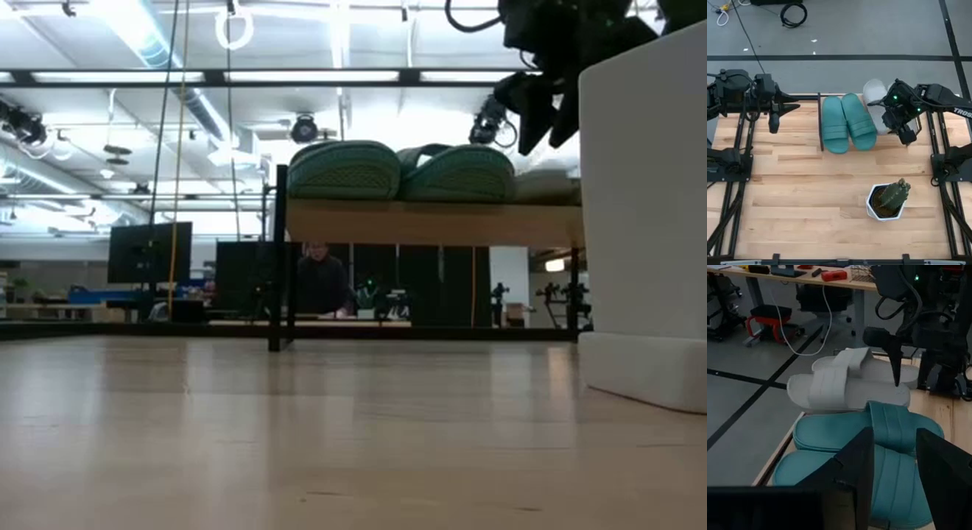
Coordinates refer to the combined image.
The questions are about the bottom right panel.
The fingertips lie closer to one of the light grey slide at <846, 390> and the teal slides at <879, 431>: the teal slides.
